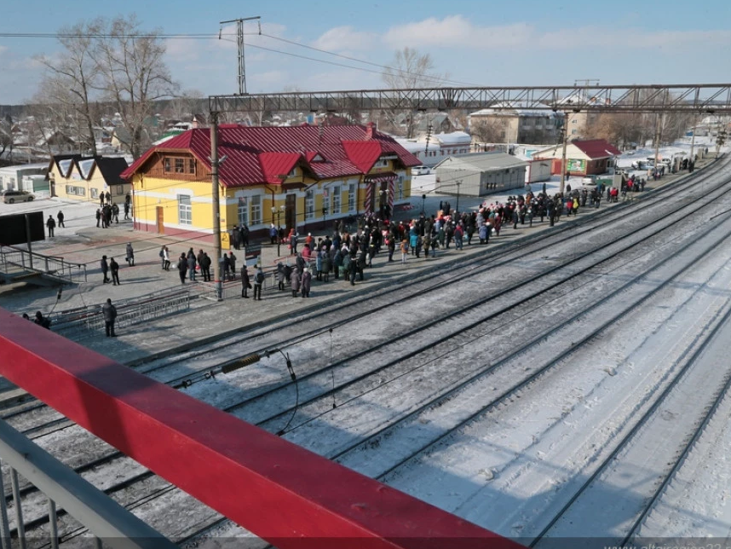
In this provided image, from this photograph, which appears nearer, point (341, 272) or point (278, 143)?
point (341, 272)

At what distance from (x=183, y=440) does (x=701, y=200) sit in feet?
176

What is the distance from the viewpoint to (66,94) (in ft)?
183

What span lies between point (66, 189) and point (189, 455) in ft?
164

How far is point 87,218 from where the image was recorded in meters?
38.5

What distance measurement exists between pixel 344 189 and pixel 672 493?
93.0ft

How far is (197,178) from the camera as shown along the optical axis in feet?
102

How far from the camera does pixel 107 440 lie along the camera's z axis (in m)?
2.04

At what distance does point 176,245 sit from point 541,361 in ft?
66.5

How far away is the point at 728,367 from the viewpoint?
51.1 ft

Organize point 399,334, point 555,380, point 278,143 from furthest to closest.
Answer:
1. point 278,143
2. point 399,334
3. point 555,380

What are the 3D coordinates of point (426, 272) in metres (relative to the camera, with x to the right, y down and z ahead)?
(2.45, -0.09, 25.59)

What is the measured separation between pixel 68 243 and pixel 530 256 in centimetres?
2195

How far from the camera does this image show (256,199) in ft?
104

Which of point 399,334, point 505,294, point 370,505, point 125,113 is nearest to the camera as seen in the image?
point 370,505

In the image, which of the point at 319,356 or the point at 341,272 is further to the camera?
the point at 341,272

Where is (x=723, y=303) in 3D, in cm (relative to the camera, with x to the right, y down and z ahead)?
(1215, 97, 2156)

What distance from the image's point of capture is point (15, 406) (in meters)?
12.6

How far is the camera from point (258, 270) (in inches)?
840

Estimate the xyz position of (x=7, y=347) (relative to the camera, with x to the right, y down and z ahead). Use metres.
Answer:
(-1.39, 0.28, 2.45)

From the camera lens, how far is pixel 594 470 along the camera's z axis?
421 inches

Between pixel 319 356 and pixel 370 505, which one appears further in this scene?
pixel 319 356

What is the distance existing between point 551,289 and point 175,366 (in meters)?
13.8
